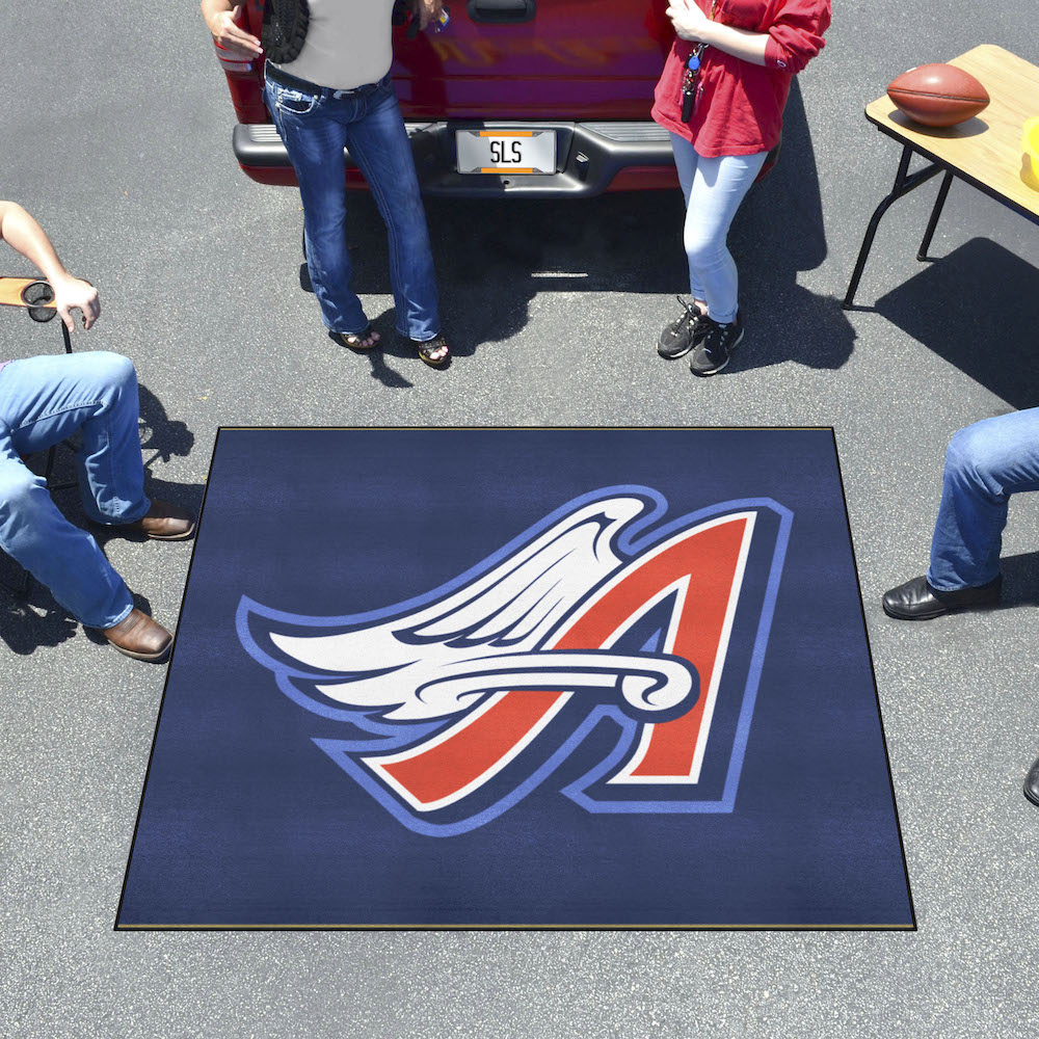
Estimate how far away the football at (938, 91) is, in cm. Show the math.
Edges: (887, 95), (989, 95)
Physical span ≈ 31.1 cm
Span in pixels = 989 − 887 = 102 px
Focal length ≈ 1090 px
Depth = focal length × physical span ÷ span in pixels = 1090 × 31.1 ÷ 102 = 332.3 cm
